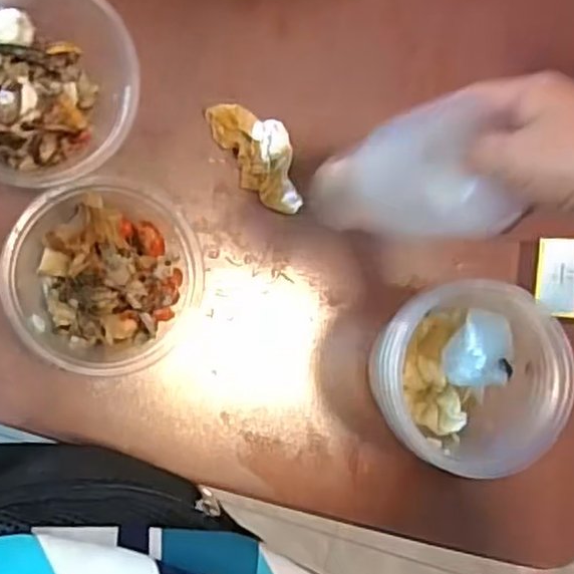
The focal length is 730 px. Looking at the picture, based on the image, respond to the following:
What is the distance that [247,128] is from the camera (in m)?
0.505

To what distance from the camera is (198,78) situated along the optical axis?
0.502 meters

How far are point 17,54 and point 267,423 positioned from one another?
29.1cm

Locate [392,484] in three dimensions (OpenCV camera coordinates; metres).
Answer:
(0.071, 0.140, 0.531)

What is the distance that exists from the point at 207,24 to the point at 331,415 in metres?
0.290

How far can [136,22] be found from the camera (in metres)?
0.494

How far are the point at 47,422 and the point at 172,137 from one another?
0.693 feet

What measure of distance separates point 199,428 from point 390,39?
1.026 feet

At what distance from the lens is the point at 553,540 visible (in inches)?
22.46

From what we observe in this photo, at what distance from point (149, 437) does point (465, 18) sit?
1.254 ft

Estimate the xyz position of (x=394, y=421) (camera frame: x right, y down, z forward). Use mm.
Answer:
(63, 83, 464)

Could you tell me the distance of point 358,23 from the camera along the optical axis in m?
0.542

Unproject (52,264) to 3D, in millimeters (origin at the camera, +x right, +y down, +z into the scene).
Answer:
(-152, -15, 449)

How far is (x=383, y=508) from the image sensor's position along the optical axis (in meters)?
0.530

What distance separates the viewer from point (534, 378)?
500 mm

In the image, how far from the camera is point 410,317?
1.524 ft

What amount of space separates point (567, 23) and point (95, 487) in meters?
0.487

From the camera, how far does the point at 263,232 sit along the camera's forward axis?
51.6cm
